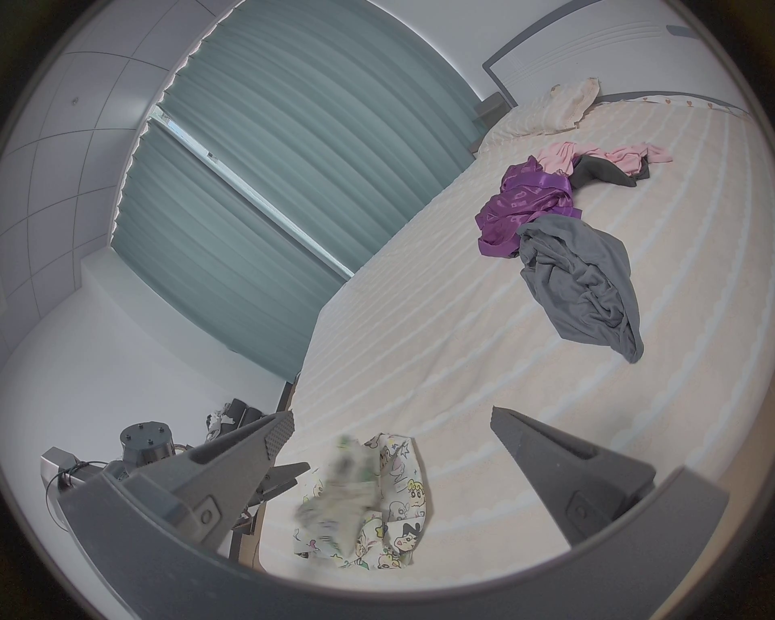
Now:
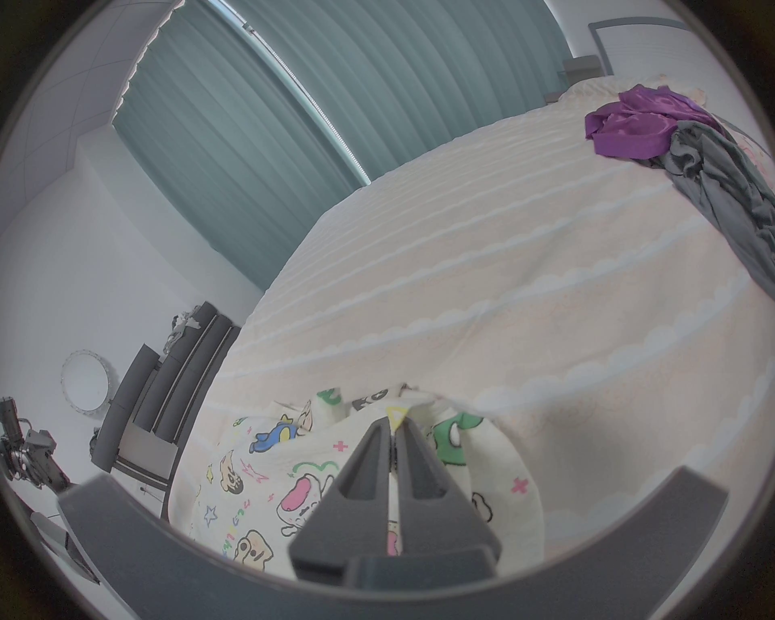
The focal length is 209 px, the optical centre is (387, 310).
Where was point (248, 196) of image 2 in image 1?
[254, 303]
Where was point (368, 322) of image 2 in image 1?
[367, 407]
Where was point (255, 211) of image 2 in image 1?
[262, 314]
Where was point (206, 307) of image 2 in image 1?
[236, 404]
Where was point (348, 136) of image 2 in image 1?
[323, 240]
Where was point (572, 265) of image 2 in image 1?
[444, 366]
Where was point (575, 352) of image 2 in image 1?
[438, 409]
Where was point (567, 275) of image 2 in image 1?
[441, 372]
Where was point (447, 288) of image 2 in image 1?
[397, 385]
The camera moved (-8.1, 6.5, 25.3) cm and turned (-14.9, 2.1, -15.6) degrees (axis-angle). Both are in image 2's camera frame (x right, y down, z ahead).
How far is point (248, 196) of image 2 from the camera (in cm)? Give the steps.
Match in image 1: (254, 303)
Lens distortion: too large to triangulate
Depth by eye ≈ 137.3 cm
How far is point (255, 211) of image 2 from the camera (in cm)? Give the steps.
Match in image 1: (262, 314)
Lens distortion: too large to triangulate
Depth by eye ≈ 147.4 cm
